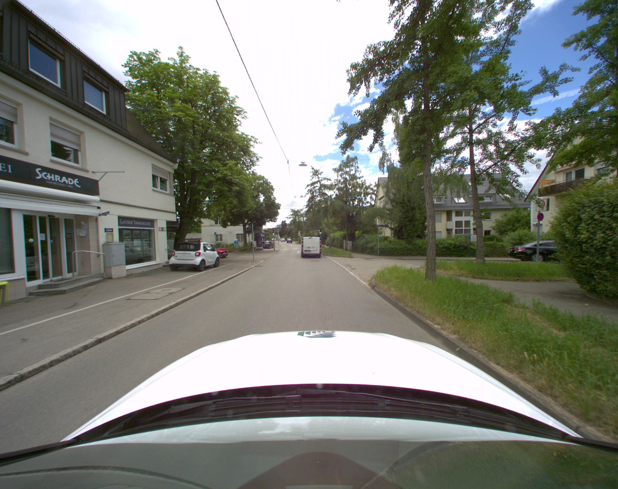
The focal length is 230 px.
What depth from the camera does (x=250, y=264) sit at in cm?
1530

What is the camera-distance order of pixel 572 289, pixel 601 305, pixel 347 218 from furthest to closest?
pixel 347 218 → pixel 572 289 → pixel 601 305

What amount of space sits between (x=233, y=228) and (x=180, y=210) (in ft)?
87.7

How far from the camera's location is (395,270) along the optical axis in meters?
7.92

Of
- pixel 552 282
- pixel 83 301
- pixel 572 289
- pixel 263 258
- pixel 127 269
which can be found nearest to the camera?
pixel 83 301

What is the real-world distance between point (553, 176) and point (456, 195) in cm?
1569

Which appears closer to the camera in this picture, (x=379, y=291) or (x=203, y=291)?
(x=379, y=291)

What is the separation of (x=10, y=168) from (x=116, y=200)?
3817 mm

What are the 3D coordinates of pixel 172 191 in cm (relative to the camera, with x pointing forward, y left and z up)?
(1469, 898, 324)

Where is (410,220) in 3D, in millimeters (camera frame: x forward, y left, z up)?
(20313, -8510, 1933)

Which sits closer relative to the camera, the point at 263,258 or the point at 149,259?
the point at 149,259

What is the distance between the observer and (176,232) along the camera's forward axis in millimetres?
18548

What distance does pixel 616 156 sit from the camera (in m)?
10.1

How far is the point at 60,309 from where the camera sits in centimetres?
555

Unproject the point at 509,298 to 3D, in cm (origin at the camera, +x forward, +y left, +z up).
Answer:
(505, -429, -119)

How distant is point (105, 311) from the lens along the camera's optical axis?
533cm

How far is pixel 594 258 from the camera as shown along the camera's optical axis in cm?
508

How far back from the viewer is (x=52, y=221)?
8865 mm

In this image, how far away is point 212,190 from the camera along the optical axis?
16139 mm

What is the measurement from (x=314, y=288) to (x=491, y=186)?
10077 millimetres

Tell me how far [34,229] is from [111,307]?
15.1ft

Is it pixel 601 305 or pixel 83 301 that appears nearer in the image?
pixel 601 305

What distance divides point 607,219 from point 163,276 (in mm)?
13851
